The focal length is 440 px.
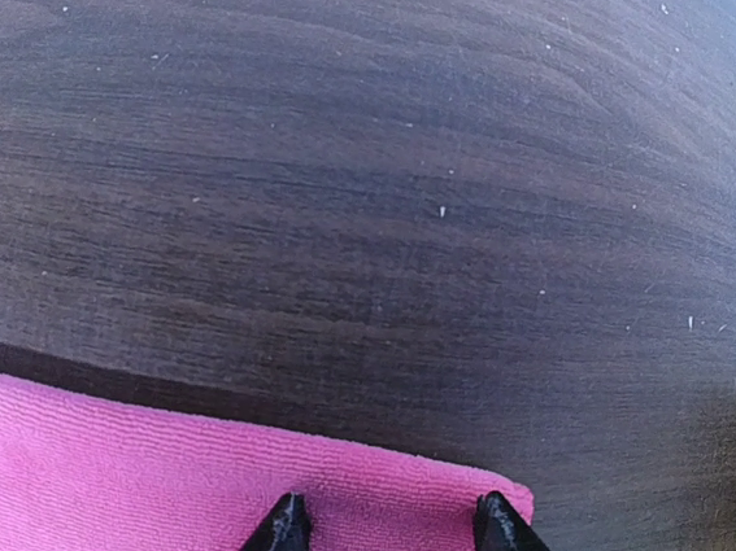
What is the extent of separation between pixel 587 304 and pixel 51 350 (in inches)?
6.02

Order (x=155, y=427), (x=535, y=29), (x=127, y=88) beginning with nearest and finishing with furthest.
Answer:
(x=155, y=427) < (x=127, y=88) < (x=535, y=29)

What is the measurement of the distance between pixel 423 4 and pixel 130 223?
12.3cm

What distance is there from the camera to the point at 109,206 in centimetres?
10.2

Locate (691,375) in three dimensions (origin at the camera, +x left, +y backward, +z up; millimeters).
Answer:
(-119, -130, -37)

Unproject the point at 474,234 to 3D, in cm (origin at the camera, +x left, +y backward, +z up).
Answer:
(-3.0, -12.1, 1.2)

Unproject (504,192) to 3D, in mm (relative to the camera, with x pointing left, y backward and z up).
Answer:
(-41, -127, 25)

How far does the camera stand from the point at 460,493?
0.098 m

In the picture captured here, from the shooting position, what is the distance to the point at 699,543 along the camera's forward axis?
11.6cm

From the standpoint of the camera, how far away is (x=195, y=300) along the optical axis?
0.102 m

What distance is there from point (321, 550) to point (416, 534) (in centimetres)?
2.4

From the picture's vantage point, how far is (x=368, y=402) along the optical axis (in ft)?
0.347

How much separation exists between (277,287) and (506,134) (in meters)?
0.086

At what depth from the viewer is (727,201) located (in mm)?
155

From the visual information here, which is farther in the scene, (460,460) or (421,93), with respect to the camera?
(421,93)

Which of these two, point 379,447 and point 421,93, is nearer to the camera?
point 379,447

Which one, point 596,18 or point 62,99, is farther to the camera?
point 596,18

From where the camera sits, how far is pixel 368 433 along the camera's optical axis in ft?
0.341

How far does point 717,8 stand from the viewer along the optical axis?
21.1 centimetres

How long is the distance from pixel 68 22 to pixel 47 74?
0.075 feet

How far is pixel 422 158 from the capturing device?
123 millimetres

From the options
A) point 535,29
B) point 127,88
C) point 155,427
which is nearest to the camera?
point 155,427
